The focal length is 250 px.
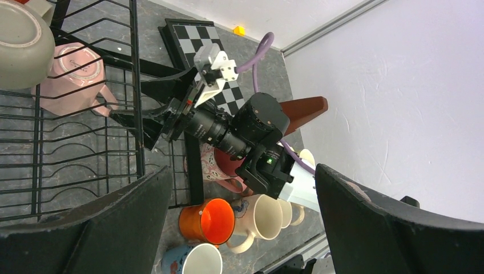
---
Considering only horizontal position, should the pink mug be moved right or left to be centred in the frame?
right
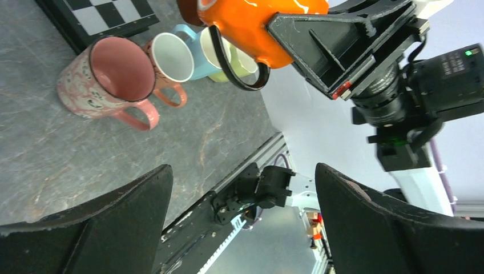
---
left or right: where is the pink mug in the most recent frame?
left
